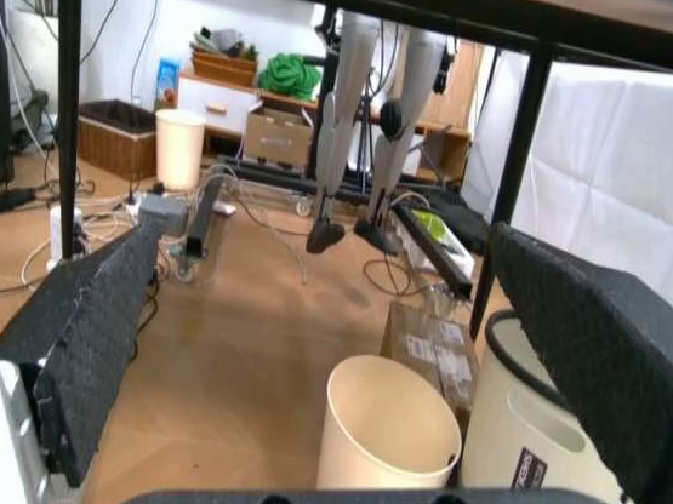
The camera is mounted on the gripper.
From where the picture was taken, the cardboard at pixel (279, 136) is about 212.4 centimeters away.
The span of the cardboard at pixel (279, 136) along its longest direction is 34.4 centimeters.
